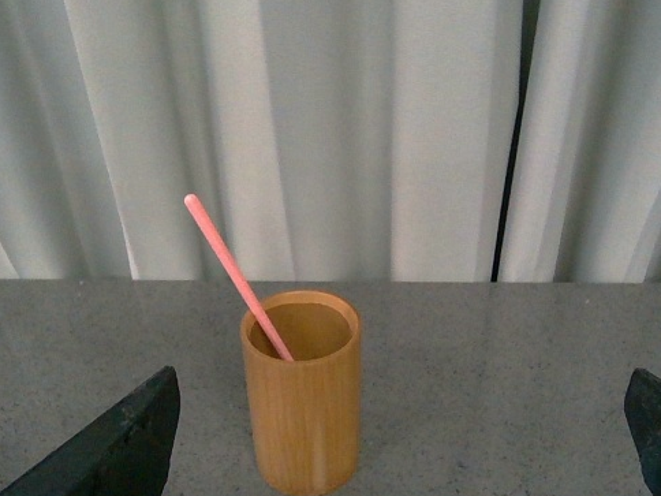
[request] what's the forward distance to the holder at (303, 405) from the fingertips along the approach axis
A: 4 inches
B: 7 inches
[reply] B
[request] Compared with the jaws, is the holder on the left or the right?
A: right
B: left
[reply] B
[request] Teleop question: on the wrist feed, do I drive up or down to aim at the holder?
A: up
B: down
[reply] B
